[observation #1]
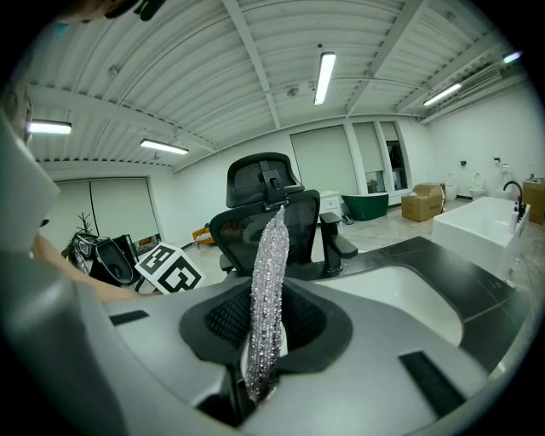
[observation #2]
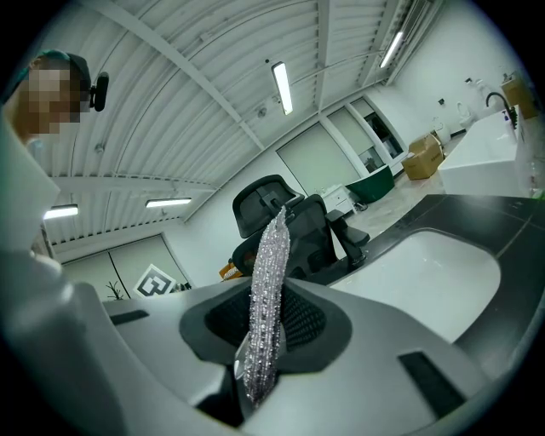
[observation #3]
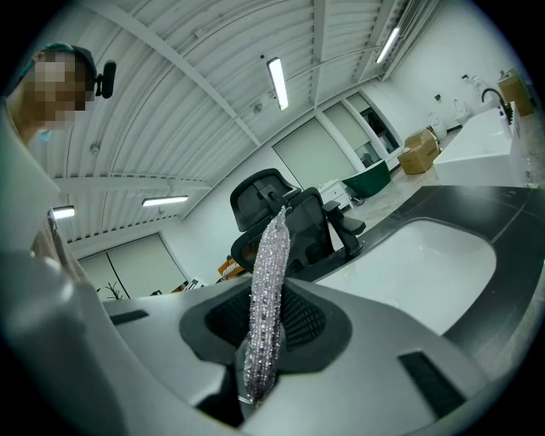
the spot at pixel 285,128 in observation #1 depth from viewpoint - 3.15 meters
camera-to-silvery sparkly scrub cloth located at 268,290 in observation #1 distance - 0.09 meters
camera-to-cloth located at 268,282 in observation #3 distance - 0.09 meters
